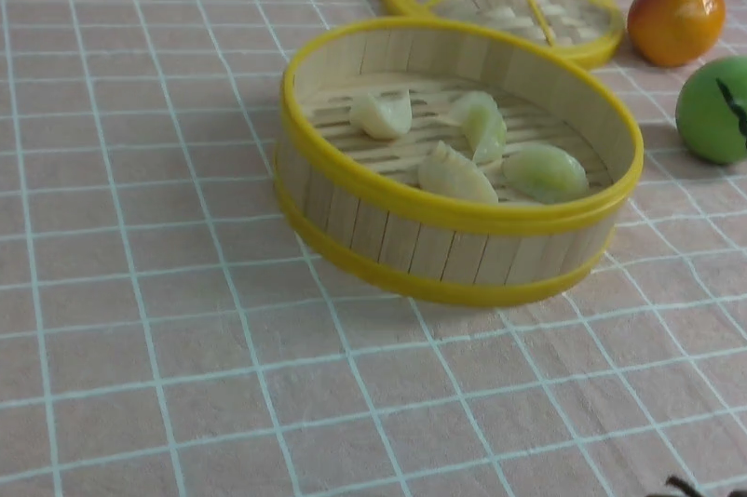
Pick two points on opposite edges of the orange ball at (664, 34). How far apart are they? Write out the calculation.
Actual size ≈ 7.9 cm
Edge pixels: (629, 34), (721, 34)
Size in the image = 721 − 629 = 92 px
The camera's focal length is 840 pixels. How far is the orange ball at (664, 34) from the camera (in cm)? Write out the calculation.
Depth = focal length × actual size / size in the image = 840 × 7.9 / 92 = 72.1 cm
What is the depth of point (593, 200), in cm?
47.0
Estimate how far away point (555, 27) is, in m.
0.742
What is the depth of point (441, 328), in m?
0.473
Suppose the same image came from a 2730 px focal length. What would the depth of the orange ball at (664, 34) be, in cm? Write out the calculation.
Depth = focal length × actual size / size in the image = 2730 × 7.9 / 92 = 234.4 cm
